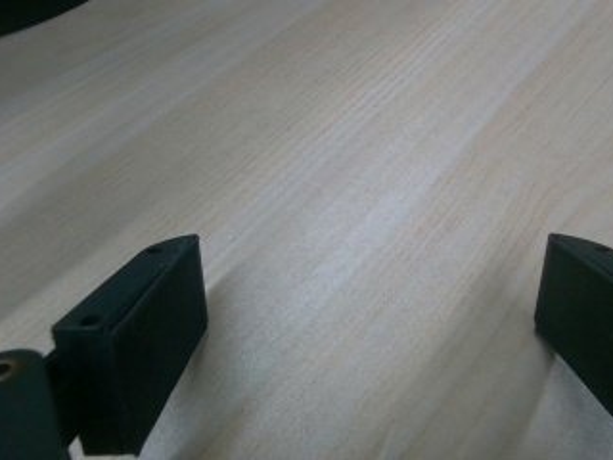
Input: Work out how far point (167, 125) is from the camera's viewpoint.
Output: about 137 mm
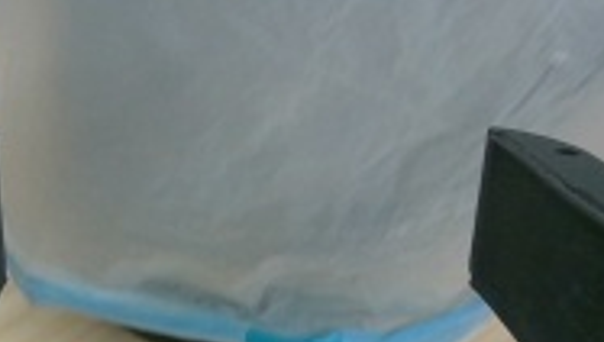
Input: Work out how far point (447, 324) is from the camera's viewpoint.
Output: about 265 mm
